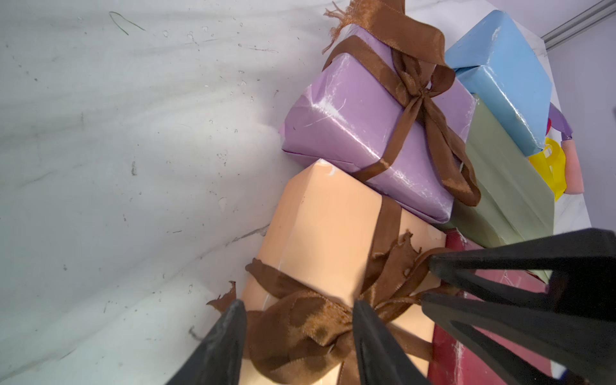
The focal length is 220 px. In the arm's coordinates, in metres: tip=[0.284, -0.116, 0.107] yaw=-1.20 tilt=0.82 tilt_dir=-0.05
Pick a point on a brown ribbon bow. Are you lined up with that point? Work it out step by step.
Brown ribbon bow: at (300, 320)
Where the gripper would land, going straight down: (289, 303)
Error right in the image ≈ 0.006 m
Error up in the image ≈ -0.008 m
Image right, in the arm's axes = (cos(yaw), sin(yaw)) = (cos(-1.20), sin(-1.20)) = (0.362, -0.932)
Image up, in the arm's axes = (-sin(yaw), cos(yaw)) = (0.932, 0.362)
Move = error right × image right + error up × image up = 0.006 × (0.362, -0.932) + (-0.008) × (0.932, 0.362) = (-0.005, -0.008) m
Target = tip + move = (0.284, -0.116) + (-0.005, -0.008) = (0.279, -0.124) m
Length of the move = √((-0.005)² + (-0.008)²) = 0.009 m
Lined up (within 0.02 m)? 0.009 < 0.02, so yes
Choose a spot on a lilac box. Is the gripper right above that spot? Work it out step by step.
Lilac box: at (360, 133)
Where the gripper would land, going straight down: (289, 303)
Error right in the image ≈ 0.044 m
Error up in the image ≈ 0.093 m
Image right, in the arm's axes = (cos(yaw), sin(yaw)) = (cos(-1.20), sin(-1.20)) = (0.362, -0.932)
Image up, in the arm's axes = (-sin(yaw), cos(yaw)) = (0.932, 0.362)
Move = error right × image right + error up × image up = 0.044 × (0.362, -0.932) + 0.093 × (0.932, 0.362) = (0.103, -0.007) m
Target = tip + move = (0.284, -0.116) + (0.103, -0.007) = (0.387, -0.123) m
Length of the move = √(0.103² + (-0.007)²) = 0.103 m
Lined up (within 0.02 m)? 0.103 ≥ 0.02, so no
